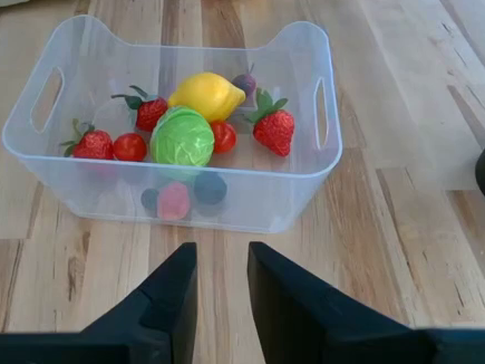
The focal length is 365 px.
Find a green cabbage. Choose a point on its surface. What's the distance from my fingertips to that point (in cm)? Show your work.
Where the fingertips would meet: pixel (227, 258), depth ≈ 10.9 cm
Green cabbage: pixel (183, 136), depth ≈ 25.2 cm
Ahead = object depth - fingertip depth = 25.2 - 10.9 = 14.3 cm
Right of the fingertips ≈ -1.6 cm
Down from the fingertips ≈ -5.9 cm
Total distance = sqrt(ahead^2 + right^2 + down^2) = sqrt(14.3^2 + (-1.6)^2 + (-5.9)^2) = 15.6 cm
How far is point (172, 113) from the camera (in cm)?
26.4
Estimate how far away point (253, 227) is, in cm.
25.4
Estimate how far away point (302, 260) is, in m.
0.25
